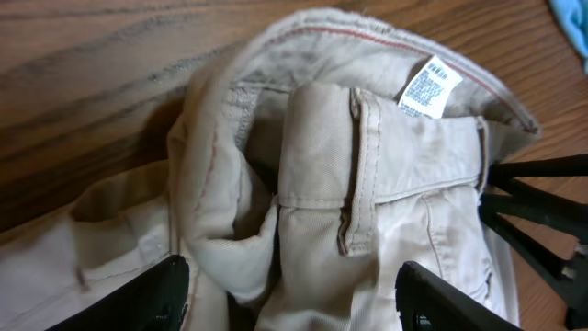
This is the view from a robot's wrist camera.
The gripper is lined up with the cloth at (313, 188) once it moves 0.7 centimetres right and 2.3 centimetres up.
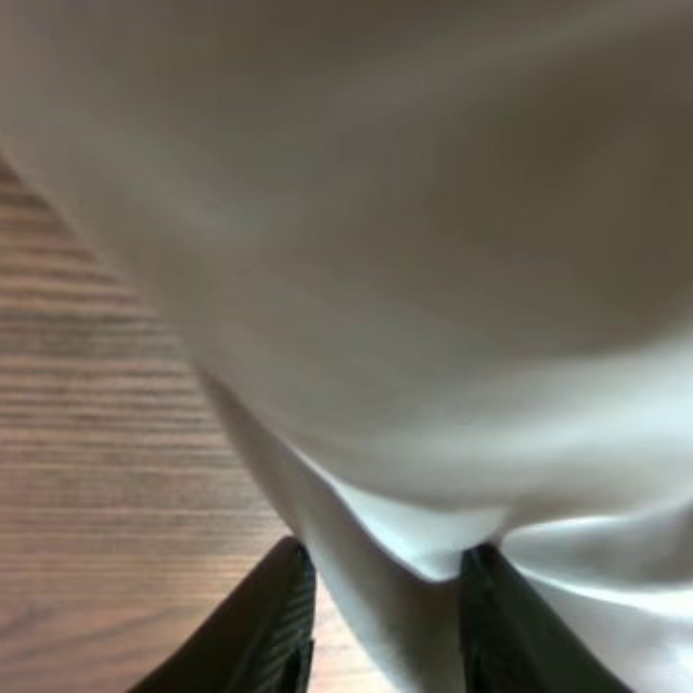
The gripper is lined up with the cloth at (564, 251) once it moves 2.5 centimetres right and 4.6 centimetres up.
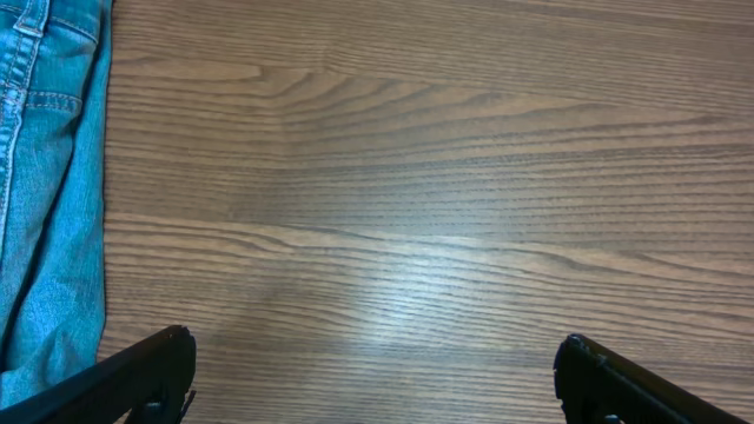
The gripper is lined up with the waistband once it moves 19.8 centimetres left and 7.8 centimetres up.
